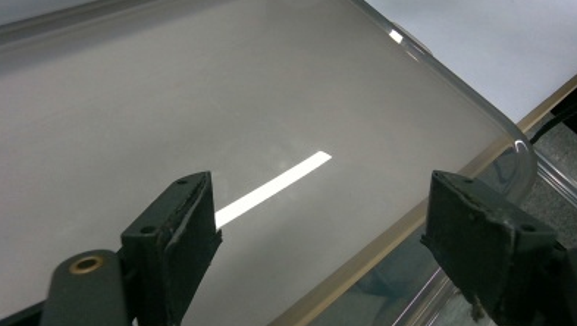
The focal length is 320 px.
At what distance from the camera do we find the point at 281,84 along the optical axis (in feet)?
0.60

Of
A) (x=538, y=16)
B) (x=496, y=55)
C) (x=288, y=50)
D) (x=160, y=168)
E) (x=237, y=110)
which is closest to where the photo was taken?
(x=160, y=168)

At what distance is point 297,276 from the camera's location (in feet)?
0.43

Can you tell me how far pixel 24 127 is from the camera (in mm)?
144

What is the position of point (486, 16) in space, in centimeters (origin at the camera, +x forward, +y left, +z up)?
(26.4, -16.7, 12.3)

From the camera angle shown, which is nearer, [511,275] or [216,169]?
[511,275]

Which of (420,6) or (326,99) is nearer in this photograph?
(326,99)

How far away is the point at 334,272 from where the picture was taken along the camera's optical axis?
0.13 m

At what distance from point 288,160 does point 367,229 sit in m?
0.05

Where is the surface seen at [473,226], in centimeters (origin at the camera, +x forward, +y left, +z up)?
(7.5, -4.5, -1.5)

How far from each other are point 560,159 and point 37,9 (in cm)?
146.4

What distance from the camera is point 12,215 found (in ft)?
0.41

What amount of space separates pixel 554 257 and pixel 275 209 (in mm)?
102

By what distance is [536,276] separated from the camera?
2.50 inches

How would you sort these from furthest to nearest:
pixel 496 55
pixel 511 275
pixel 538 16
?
pixel 538 16 → pixel 496 55 → pixel 511 275

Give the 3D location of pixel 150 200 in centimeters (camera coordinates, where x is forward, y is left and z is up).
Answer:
(13.7, 5.9, -1.6)

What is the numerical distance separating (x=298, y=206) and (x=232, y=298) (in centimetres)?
4.9

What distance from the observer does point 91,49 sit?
6.78 inches

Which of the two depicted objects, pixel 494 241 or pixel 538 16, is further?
pixel 538 16

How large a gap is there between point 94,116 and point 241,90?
7.3 cm

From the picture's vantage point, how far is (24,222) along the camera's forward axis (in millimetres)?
124

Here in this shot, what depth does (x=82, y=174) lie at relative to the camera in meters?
0.14

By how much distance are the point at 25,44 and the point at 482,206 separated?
215 mm
